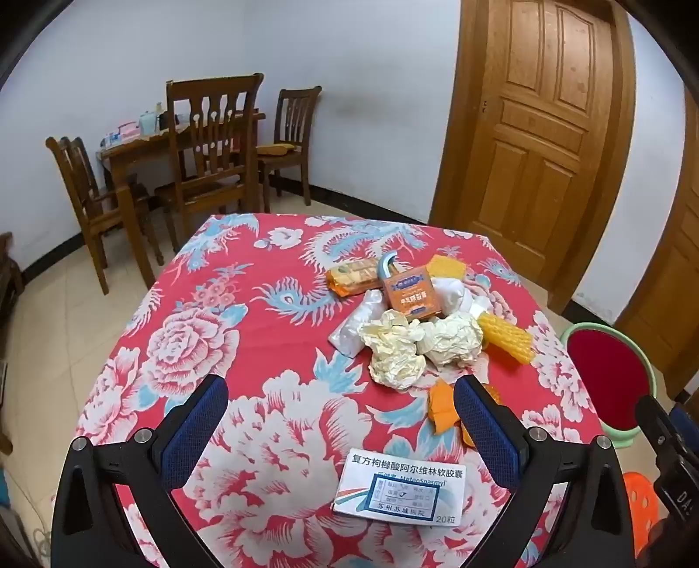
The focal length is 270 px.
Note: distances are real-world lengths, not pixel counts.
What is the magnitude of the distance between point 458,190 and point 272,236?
1411 mm

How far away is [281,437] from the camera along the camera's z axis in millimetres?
189

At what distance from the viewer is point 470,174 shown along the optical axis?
139.9 centimetres

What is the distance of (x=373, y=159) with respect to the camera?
1.567 metres

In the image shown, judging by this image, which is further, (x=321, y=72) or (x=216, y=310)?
(x=321, y=72)

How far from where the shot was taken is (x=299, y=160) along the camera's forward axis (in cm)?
167.8

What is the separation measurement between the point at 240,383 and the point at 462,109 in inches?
60.17

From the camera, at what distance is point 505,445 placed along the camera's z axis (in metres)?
0.062

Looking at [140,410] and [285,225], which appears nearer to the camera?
[140,410]

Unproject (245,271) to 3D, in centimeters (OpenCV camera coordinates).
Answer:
(-13.3, -3.8, 35.0)

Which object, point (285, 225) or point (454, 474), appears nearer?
point (454, 474)

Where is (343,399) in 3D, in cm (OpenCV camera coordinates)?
(0.0, 8.6, 22.0)

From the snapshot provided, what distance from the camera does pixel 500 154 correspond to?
3.963ft

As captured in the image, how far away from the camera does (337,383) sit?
233mm

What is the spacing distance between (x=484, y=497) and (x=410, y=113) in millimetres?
1668

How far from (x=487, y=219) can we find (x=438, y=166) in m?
0.459

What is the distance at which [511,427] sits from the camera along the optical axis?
0.067 metres
